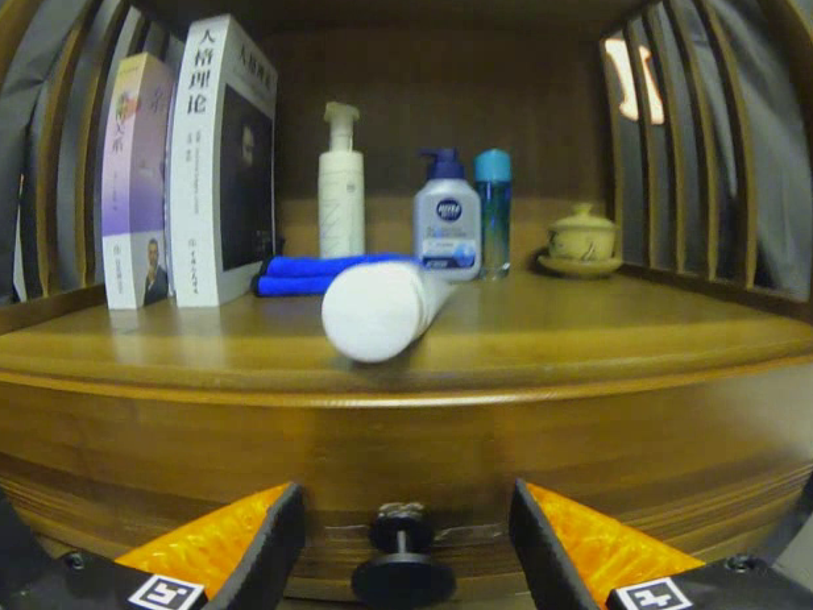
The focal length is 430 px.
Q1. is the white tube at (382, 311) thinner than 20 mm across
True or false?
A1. False.

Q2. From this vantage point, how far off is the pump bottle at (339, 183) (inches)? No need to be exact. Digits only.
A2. 15

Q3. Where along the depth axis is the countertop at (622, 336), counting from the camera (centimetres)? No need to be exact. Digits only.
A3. 20

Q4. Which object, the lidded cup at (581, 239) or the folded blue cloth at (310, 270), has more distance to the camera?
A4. lidded cup

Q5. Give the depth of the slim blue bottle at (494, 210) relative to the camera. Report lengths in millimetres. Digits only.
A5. 405

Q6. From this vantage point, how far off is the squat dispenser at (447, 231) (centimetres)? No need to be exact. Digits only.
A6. 38

